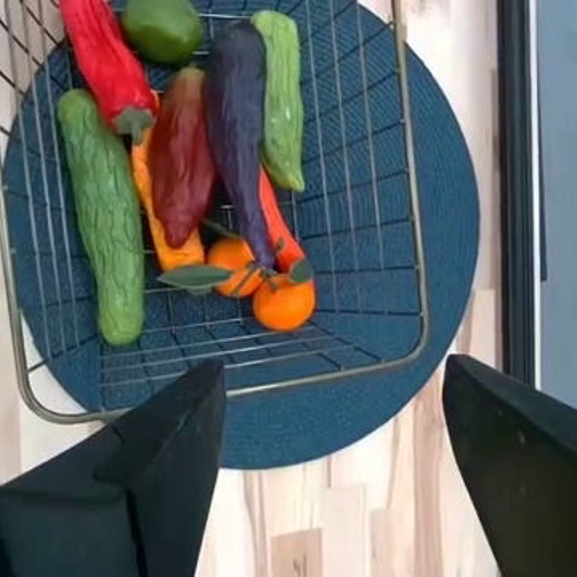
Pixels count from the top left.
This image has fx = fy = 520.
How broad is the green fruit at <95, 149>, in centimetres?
3.8 centimetres.
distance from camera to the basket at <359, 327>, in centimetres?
43.0 centimetres.
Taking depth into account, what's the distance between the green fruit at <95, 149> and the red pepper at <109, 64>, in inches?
2.1 inches.
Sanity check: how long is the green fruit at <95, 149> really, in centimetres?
16.3 centimetres.
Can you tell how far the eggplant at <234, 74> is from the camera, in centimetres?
32.9 centimetres.
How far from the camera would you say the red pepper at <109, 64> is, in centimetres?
32.3 centimetres.
